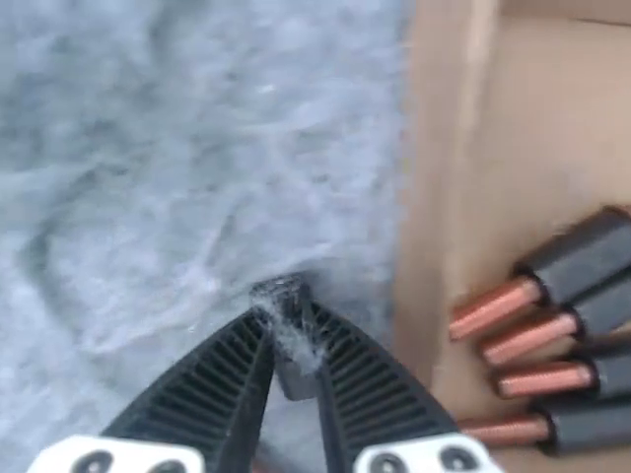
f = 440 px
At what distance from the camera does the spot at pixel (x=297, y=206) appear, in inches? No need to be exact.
5 in from the camera.
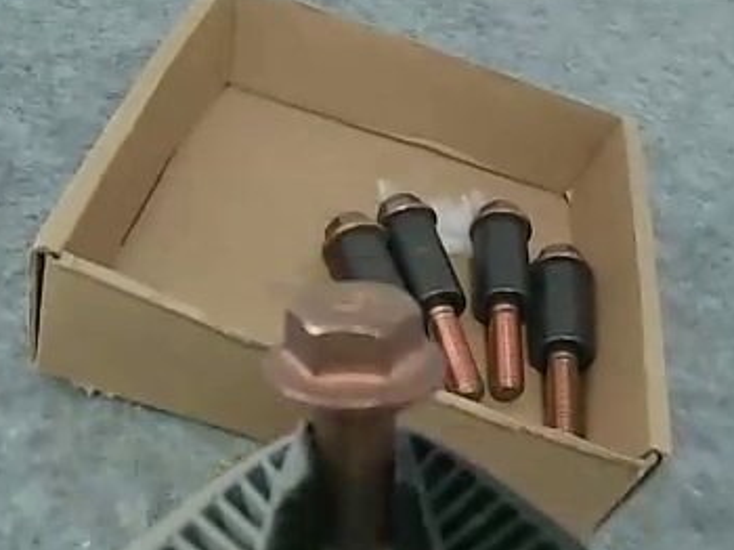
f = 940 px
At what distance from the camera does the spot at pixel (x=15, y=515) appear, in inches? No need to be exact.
10 in from the camera.
